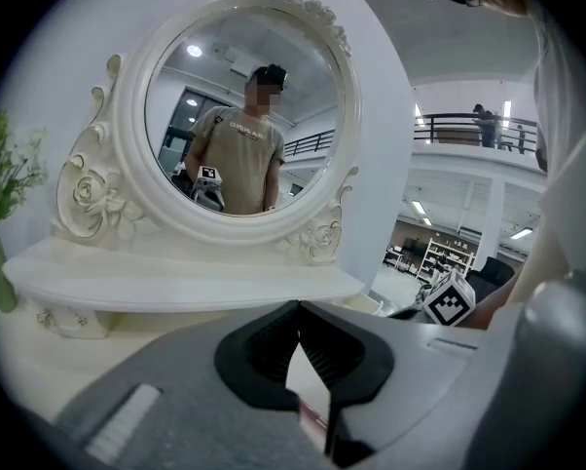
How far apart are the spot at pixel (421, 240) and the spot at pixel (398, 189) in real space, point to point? 5.577 m
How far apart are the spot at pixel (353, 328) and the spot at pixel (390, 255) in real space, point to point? 6.278 m
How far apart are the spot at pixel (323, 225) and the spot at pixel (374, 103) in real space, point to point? 0.508 m
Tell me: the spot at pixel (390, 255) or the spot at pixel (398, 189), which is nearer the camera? The spot at pixel (398, 189)
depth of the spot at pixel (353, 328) 0.062 m
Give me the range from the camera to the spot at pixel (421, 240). 4.399 m
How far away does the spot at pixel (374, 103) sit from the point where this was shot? 0.384 m
